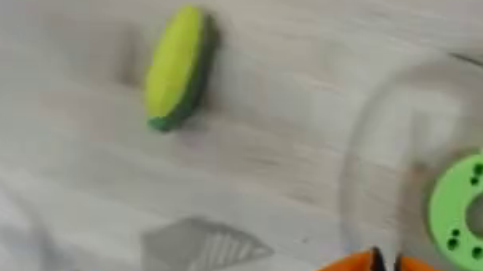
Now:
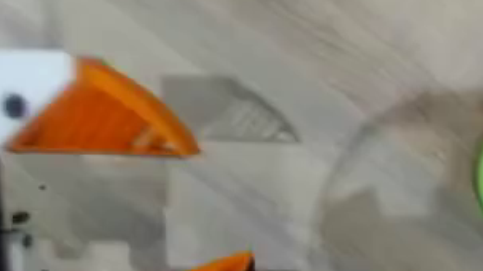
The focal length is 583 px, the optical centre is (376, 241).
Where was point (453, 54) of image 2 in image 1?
[373, 135]
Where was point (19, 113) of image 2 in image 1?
out of view
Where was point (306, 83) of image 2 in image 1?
[259, 200]
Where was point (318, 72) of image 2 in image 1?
[265, 188]
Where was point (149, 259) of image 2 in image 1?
out of view
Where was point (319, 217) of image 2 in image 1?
out of view
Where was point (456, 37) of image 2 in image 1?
[370, 119]
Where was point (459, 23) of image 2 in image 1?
[368, 107]
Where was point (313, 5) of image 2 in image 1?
[241, 135]
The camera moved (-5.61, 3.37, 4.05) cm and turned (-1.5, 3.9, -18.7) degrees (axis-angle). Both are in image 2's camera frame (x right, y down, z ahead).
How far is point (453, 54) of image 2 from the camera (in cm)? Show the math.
Match in image 1: (373, 135)
Lens distortion: small
Corrected for the turn = (373, 135) rotated by (1.5, -3.9, 18.7) degrees = (371, 118)
Disparity in x = 371 − 453 = -82 px
Pixels from centre = 371 − 376 = -5 px
Depth = (focal length × move right − pixels from centre × move ahead) / disparity = (583 × (-5.61) − (-5) × 4.05) / (-82) = (-3270.63 − (-20.25)) / (-82) = -3250.38 / (-82) = 39.6 cm
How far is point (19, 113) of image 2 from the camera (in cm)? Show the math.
Match in image 1: out of view, so can't triangulate
Estimated depth ≈ 23.8 cm
